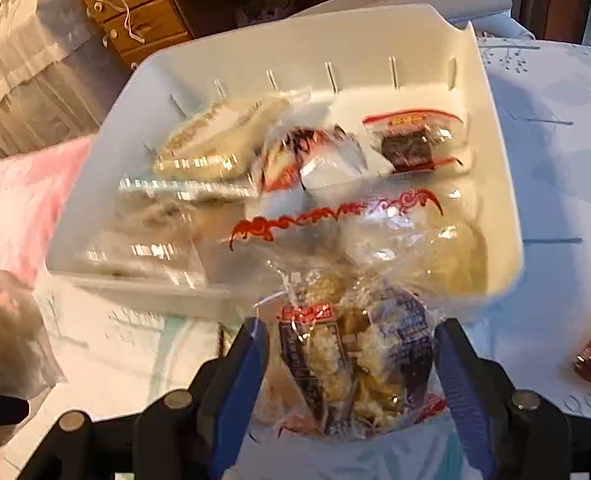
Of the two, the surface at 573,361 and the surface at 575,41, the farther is the surface at 575,41.
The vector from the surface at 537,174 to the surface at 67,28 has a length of 149 cm.
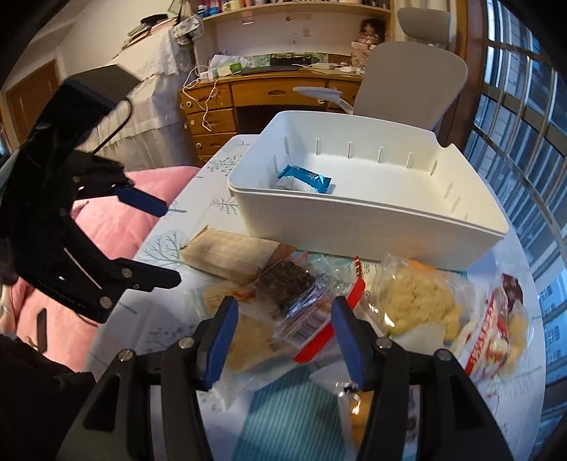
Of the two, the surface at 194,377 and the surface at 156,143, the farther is the surface at 156,143.
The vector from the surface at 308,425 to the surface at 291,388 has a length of 4 cm.
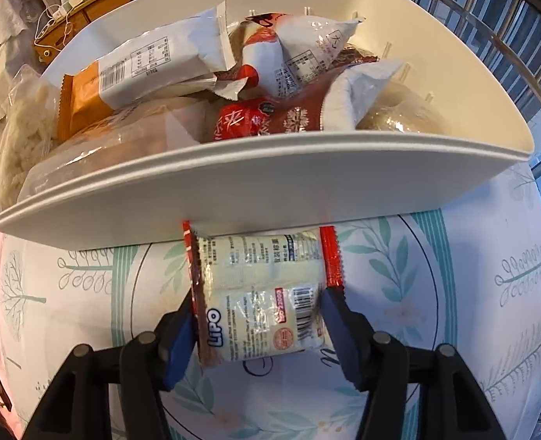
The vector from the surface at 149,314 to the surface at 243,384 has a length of 6 cm.
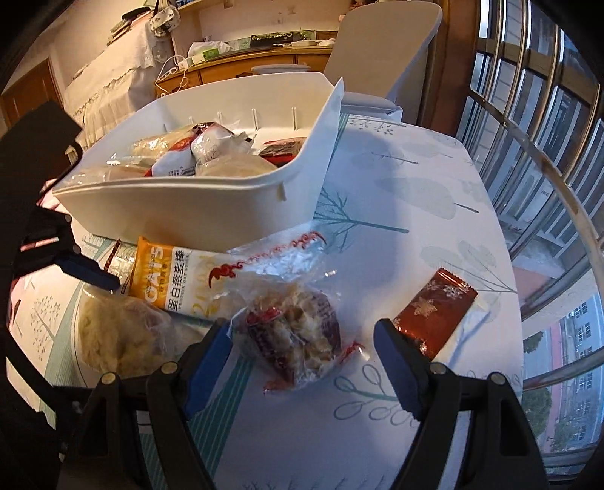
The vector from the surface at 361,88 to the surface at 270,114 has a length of 42 cm.
